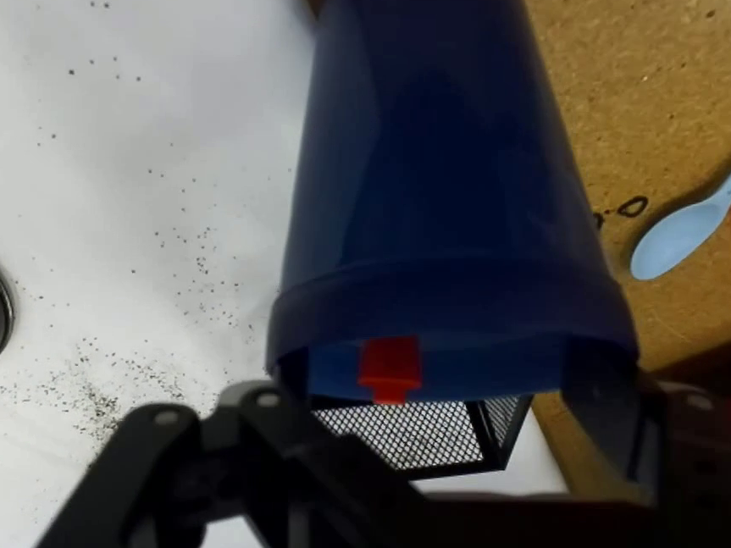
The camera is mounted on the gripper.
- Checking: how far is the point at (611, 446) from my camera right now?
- Approx. 14.3 cm
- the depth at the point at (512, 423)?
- Approx. 33.5 cm
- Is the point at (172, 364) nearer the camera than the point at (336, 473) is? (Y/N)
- N
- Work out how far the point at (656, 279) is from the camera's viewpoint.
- Approx. 34.7 cm
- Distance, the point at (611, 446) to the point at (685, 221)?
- Approx. 20.2 cm
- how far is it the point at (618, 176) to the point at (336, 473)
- Approx. 24.2 cm
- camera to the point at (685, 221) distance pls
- Approx. 30.8 cm
